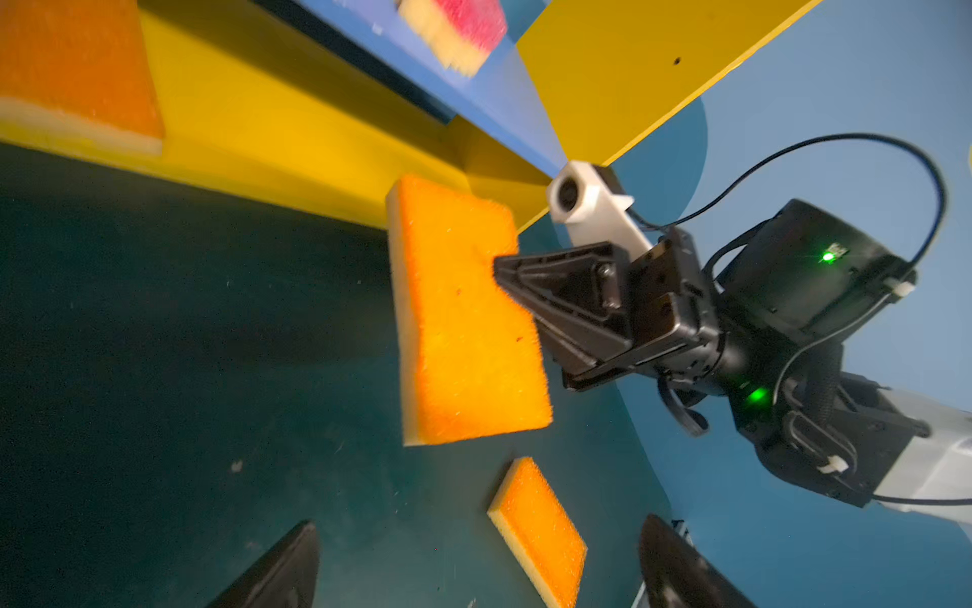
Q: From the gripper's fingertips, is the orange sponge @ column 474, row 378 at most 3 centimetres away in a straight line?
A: no
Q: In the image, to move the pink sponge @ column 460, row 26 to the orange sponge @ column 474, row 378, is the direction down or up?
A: down
